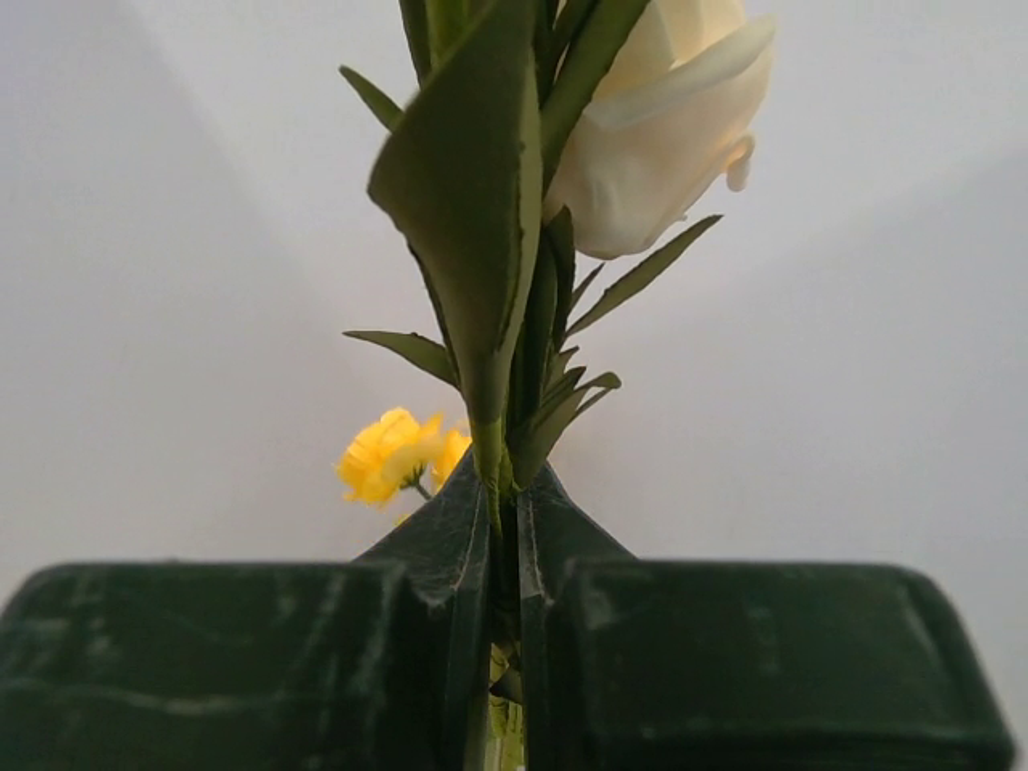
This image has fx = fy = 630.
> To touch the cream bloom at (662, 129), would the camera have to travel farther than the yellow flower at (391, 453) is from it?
No
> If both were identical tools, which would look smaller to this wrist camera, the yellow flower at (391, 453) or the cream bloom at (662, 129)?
The yellow flower
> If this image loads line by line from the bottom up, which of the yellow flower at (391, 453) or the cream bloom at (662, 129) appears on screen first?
The yellow flower
